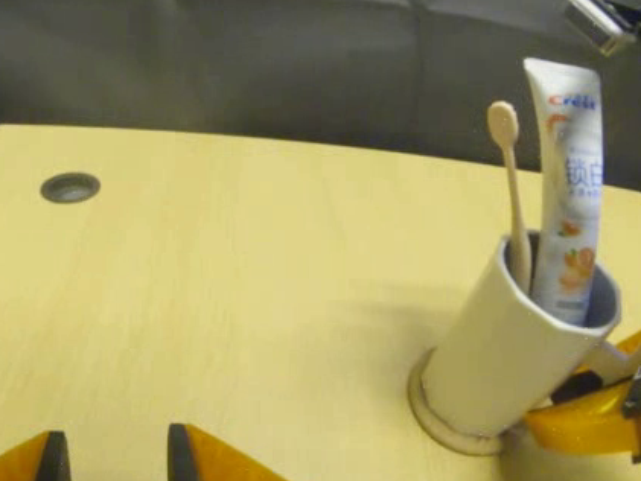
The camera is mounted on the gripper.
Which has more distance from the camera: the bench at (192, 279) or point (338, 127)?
point (338, 127)
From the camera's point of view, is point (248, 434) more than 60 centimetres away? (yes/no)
no
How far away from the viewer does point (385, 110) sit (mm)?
about 685 millimetres
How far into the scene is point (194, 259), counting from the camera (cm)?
about 40.8 centimetres
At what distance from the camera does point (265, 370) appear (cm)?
about 32.8 centimetres
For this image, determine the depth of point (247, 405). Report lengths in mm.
about 301 millimetres
